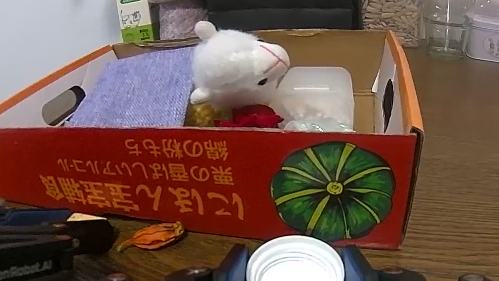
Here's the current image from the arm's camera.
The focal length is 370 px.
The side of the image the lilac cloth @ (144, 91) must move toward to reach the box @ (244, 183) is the right.
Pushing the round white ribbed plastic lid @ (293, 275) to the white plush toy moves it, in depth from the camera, farther
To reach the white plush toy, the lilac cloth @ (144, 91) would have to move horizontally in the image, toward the right.
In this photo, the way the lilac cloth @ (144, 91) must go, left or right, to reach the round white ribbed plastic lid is right.
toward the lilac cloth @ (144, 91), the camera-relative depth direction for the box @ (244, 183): farther
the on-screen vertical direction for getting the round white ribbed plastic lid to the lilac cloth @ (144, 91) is up
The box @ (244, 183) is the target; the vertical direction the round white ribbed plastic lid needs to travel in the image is up.
